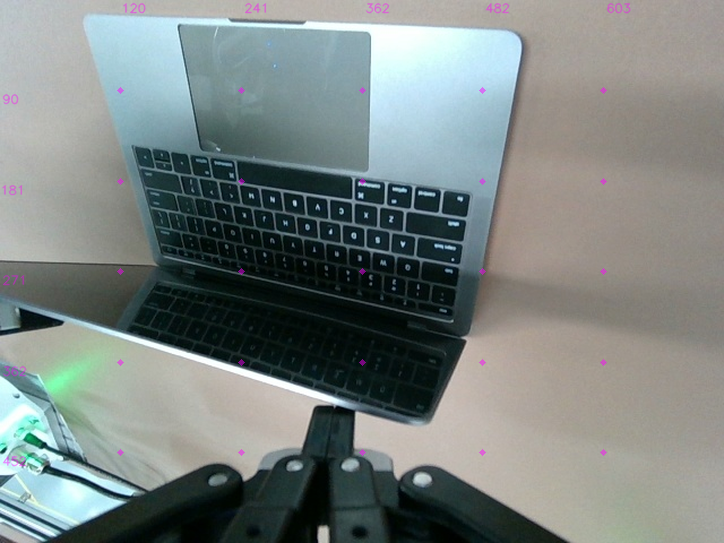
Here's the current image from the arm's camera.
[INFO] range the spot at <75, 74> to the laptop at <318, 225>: 23.0 cm
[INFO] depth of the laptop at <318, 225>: 32.7 cm
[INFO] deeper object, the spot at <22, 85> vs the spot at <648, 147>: The spot at <22, 85>
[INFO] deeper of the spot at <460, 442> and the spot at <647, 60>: The spot at <460, 442>
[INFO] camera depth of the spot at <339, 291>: 35.3 cm
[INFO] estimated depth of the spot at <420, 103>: 25.8 cm
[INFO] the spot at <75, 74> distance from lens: 34.3 cm
